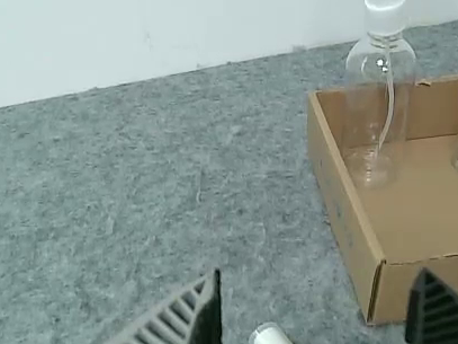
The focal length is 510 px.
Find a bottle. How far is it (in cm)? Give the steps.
Location: (380, 61)
Edges: (345, 65), (414, 69)
Size in pixels = sqrt((414 - 345)**2 + (69 - 65)**2) = 69 px
Real size ~ 3.9 cm
Depth = focal length * real size / size in pixels = 510 * 3.9 / 69 = 28.8 cm
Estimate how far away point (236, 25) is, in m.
0.451
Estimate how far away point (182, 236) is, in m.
0.306
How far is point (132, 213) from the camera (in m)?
0.320
